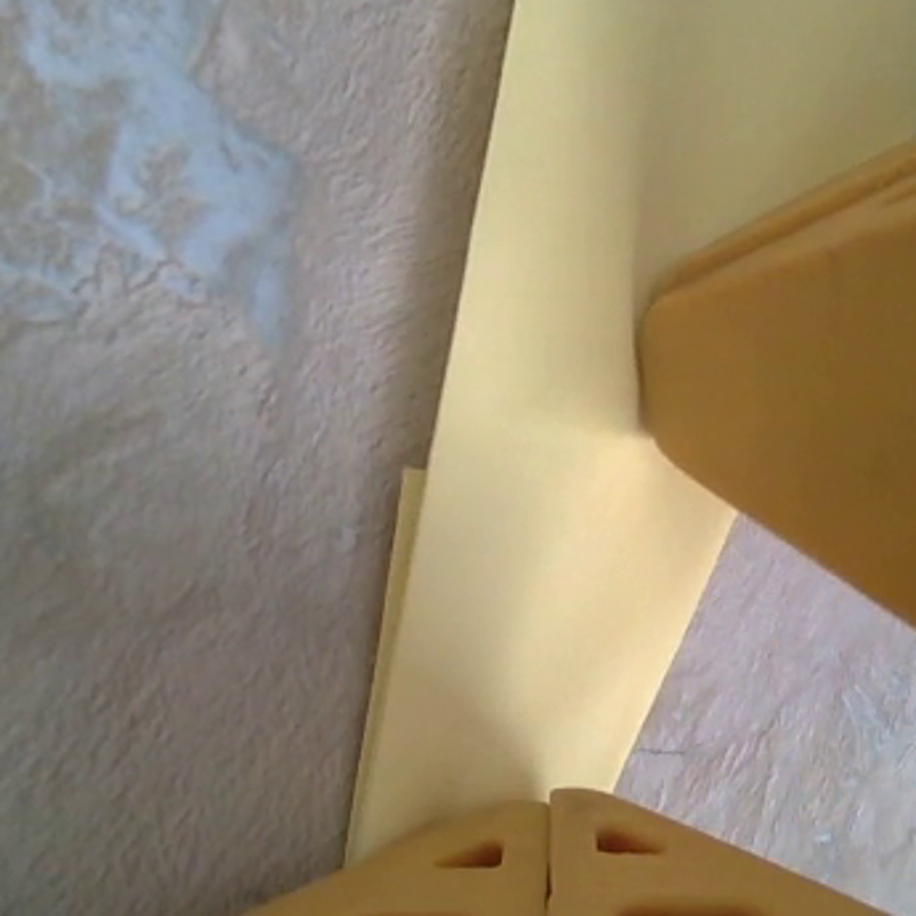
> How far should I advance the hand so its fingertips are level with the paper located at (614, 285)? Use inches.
Around 0.8 inches.
